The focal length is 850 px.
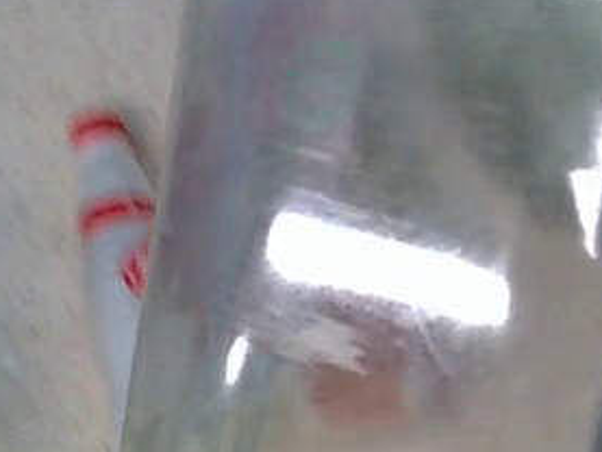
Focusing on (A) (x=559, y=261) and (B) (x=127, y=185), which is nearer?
(A) (x=559, y=261)

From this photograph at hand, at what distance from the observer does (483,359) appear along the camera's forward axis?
7.2 cm

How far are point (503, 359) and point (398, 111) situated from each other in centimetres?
2.4

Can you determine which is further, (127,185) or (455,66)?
(127,185)

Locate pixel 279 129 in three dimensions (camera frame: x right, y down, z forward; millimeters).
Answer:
(-2, -9, 80)

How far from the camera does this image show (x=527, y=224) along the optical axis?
2.92 inches

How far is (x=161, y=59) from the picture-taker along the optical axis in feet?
1.55

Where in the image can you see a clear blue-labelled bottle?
(494,111)

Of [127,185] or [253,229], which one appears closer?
[253,229]

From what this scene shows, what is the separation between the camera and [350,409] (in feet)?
0.24

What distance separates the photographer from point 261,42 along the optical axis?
0.269 ft

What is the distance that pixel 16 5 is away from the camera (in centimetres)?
51.1

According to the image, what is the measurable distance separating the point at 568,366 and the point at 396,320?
0.01 meters

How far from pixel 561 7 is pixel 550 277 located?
0.082 feet

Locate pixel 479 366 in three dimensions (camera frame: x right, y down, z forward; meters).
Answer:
(0.015, 0.012, 0.072)

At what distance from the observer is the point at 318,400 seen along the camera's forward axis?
7.4cm

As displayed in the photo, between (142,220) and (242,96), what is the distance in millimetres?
327

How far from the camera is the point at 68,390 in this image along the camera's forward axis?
42.2cm
